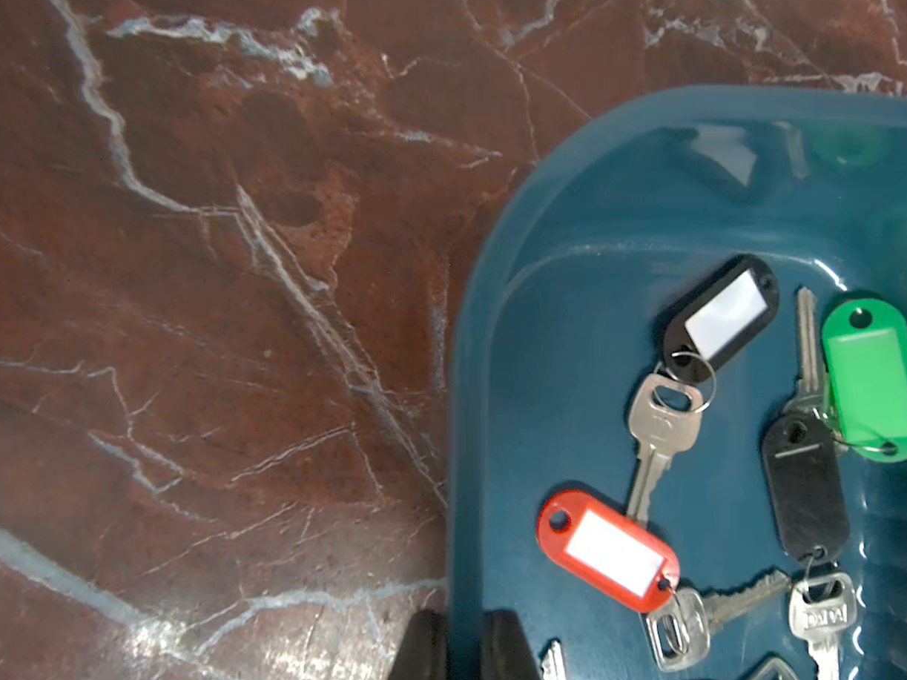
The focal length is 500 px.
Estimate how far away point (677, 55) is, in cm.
15.9
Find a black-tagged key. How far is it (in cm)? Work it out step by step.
Position in the image: (801, 457)
Opposite edges: (790, 411), (820, 563)
Apparent size = √((820 − 790)² + (563 − 411)²) = 155 px
True size ≈ 5.0 cm
Depth = focal length × true size ÷ apparent size = 500 × 5.0 ÷ 155 = 16.1 cm
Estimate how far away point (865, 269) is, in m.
0.157
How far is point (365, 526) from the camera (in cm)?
14.5
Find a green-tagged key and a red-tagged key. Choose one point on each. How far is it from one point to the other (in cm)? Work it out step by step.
Green-tagged key: at (885, 426), depth ≈ 15.3 cm
Red-tagged key: at (593, 540), depth ≈ 15.2 cm
Gap in the image plane ≈ 9.5 cm
Depth gap = 15.3 − 15.2 = 0.1 cm
Total distance = √(gap in the image plane² + depth gap²) = √(9.5² + 0.1²) = 9.5 cm
